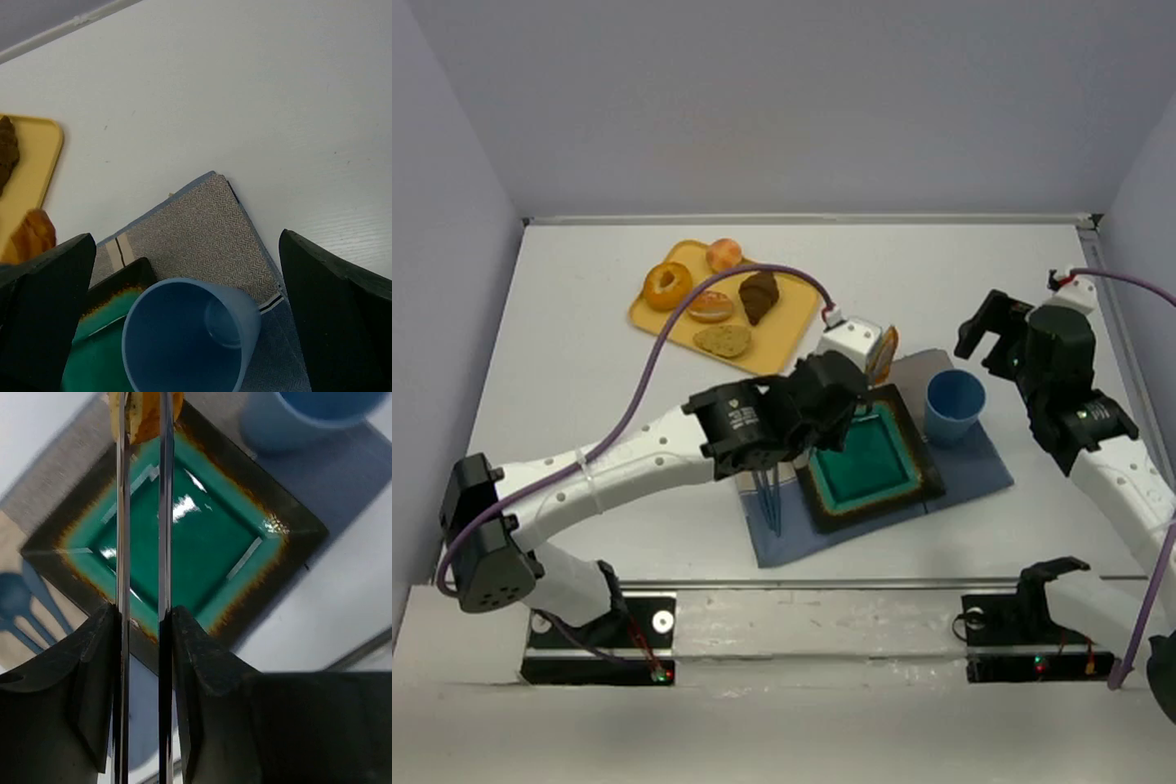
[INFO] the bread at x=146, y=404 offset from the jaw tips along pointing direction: 10 cm
